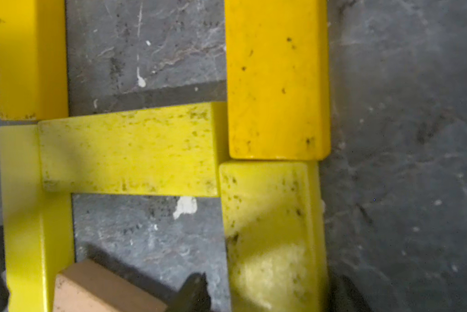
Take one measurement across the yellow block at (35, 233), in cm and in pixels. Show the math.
True span ≈ 3.0 cm
Edge pixels: (4, 235), (73, 232)
Span in pixels = sqrt((73 - 4)^2 + (235 - 232)^2) = 69 px
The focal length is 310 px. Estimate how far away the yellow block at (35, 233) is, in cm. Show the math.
Depth = focal length * true span / span in pixels = 310 * 3.0 / 69 = 13.5 cm
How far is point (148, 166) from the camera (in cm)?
10.7
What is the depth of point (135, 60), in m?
0.125
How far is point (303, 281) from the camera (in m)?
0.086
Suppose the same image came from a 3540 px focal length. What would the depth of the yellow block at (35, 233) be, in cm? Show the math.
Depth = focal length * true span / span in pixels = 3540 * 3.0 / 69 = 153.9 cm
